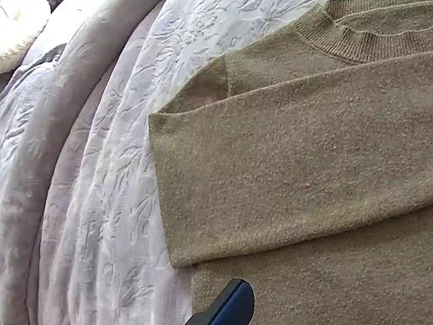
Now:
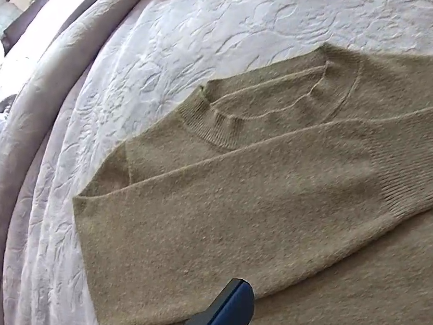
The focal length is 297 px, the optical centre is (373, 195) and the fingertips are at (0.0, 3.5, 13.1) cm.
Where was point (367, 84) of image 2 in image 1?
out of view
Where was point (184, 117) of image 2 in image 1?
[301, 31]
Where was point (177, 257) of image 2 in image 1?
[295, 169]
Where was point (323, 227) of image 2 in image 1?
out of view
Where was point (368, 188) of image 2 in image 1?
out of view
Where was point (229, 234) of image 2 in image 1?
[368, 143]
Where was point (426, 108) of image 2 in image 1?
out of view
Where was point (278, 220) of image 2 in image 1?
[427, 132]
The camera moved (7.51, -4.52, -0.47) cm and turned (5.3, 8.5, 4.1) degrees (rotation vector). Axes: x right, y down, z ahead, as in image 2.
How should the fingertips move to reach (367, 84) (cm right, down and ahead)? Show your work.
Match in image 1: out of view, so can't triangulate
Estimated depth ≈ 24.8 cm
Right of the camera ≈ -0.5 cm
Down from the camera ≈ -9.7 cm
From the fingertips = (right, down, depth) − fingertips = (-0.5, -9.7, 24.8) − (0.0, 3.5, 13.1) = (-0.5, -13.2, 11.7) cm
Would closing now pinch that exact spot? no
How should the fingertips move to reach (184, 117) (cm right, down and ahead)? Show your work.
Match in image 1: (301, 31)
Lens distortion: too large to triangulate
Estimated depth ≈ 24.1 cm
Right of the camera ≈ -18.6 cm
Down from the camera ≈ -7.7 cm
From the fingertips = (right, down, depth) − fingertips = (-18.6, -7.7, 24.1) − (0.0, 3.5, 13.1) = (-18.6, -11.2, 11.0) cm
Would closing now pinch that exact spot? no
